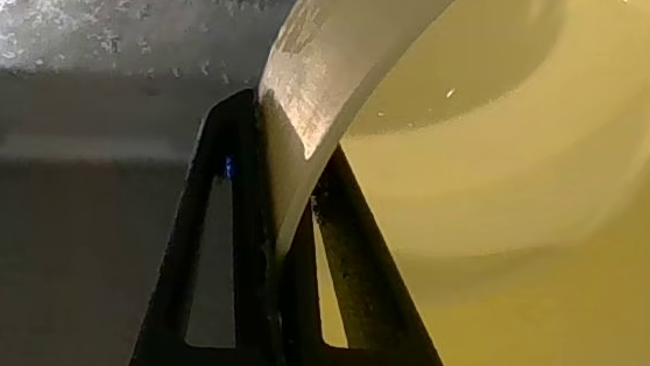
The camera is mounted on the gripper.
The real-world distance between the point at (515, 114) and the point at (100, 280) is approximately 24.3cm.
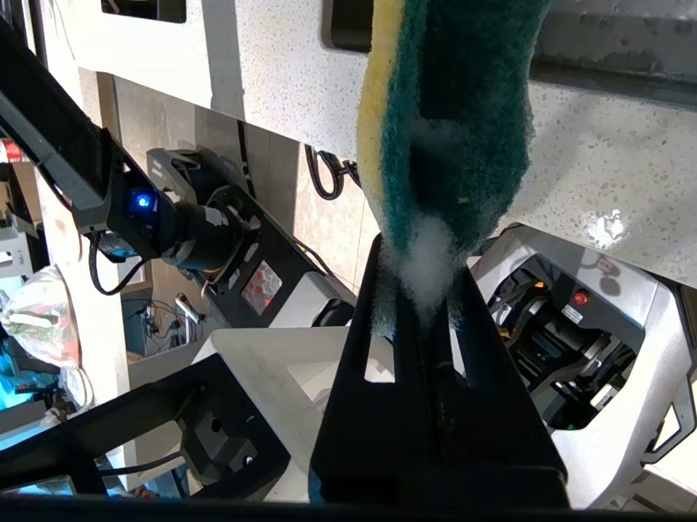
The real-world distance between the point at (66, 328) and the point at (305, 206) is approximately 92.2cm.
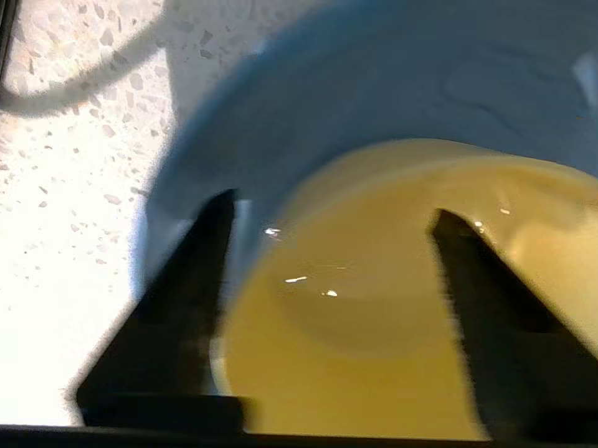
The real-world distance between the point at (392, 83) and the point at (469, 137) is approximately 3.3cm.
